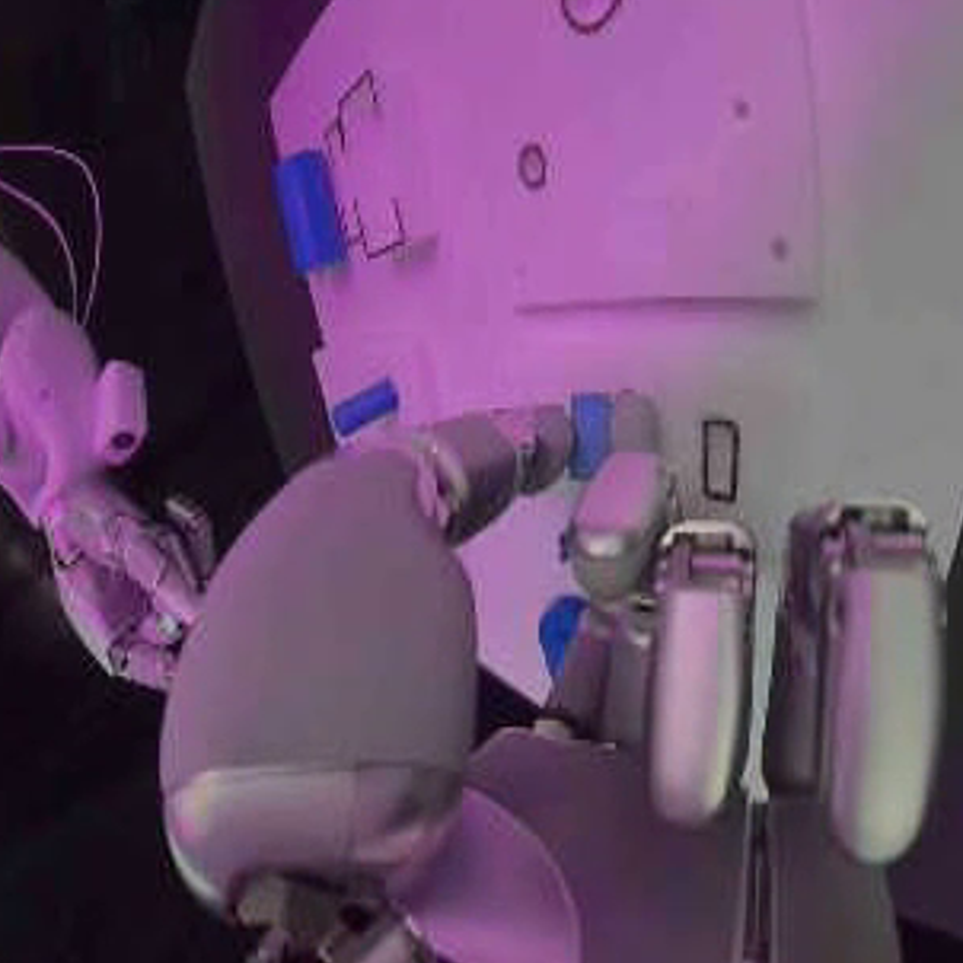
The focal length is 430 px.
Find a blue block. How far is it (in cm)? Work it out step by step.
Location: (304, 183)
Endpoints: (294, 153), (322, 265)
Size in pixels = sqrt((322 - 294)^2 + (265 - 153)^2) = 115 px
Real size ≈ 5.8 cm
Distance from the camera = focal length * real size / size in pixels = 430 * 5.8 / 115 = 21.7 cm
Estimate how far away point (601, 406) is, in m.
0.15
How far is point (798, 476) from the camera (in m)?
0.12
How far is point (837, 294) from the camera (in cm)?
9.3
